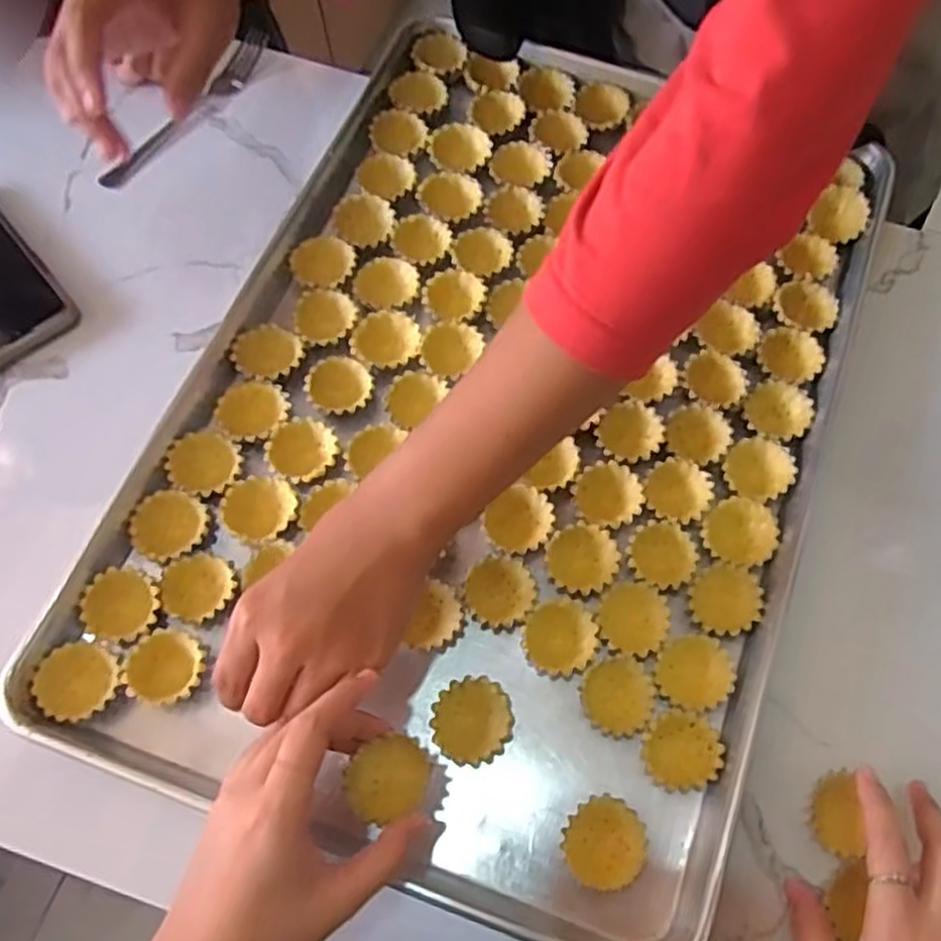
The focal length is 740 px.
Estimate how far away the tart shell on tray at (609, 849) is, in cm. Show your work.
Edge pixels: (604, 795), (604, 892)
Real size ≈ 5.3 cm
Size in pixels = 892 - 795 = 97 px
Distance from the camera = focal length × real size / size in pixels = 740 × 5.3 / 97 = 40.4 cm
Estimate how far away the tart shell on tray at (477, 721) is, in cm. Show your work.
Edge pixels: (472, 677), (472, 767)
Real size ≈ 5.2 cm
Size in pixels = 767 - 677 = 90 px
Distance from the camera = focal length × real size / size in pixels = 740 × 5.2 / 90 = 42.8 cm
